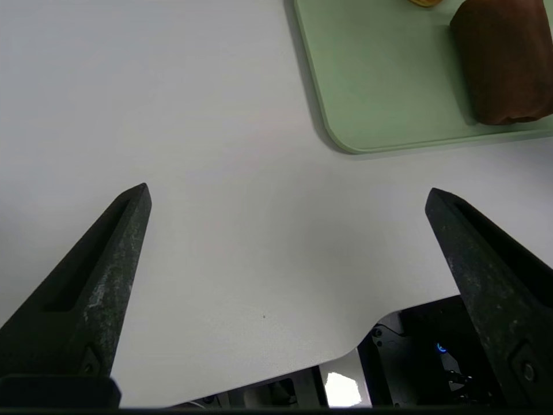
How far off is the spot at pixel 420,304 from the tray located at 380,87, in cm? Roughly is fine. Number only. 21
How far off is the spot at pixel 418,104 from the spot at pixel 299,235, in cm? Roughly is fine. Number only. 19
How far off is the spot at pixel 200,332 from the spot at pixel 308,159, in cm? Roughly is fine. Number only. 17
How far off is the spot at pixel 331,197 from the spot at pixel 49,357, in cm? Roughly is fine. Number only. 29
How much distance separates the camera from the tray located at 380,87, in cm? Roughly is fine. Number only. 38
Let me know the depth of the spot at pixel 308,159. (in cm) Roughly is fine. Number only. 34
